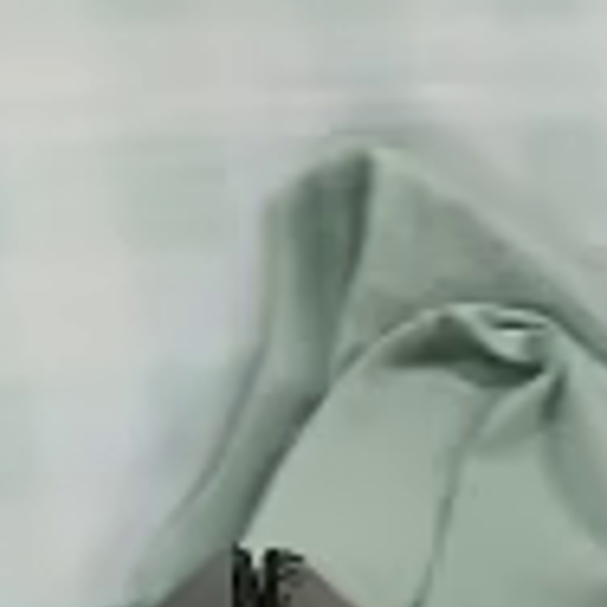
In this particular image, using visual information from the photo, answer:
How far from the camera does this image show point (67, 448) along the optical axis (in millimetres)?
495

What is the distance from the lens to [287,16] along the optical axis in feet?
1.783

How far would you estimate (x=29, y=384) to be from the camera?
0.494m

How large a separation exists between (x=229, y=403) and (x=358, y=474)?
0.052 meters

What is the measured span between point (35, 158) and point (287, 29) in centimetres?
10.2

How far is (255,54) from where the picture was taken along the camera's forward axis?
0.537 m

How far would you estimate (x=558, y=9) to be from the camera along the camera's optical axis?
0.583 meters

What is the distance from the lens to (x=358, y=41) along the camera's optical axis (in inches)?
21.72

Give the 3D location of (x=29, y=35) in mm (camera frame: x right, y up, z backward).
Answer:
(-90, 88, -510)

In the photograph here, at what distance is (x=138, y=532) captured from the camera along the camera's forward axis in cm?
49.9

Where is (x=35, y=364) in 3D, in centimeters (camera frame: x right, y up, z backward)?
(-8.6, -2.0, -49.5)

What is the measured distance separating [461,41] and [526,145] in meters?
0.044

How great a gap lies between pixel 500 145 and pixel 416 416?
0.346 feet

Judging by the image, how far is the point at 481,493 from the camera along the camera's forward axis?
0.544m

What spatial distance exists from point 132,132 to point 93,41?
0.032 meters

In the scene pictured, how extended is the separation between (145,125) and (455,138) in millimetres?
115

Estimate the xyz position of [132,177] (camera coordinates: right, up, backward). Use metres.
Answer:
(-0.057, 0.042, -0.516)

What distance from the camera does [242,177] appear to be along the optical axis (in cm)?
53.0
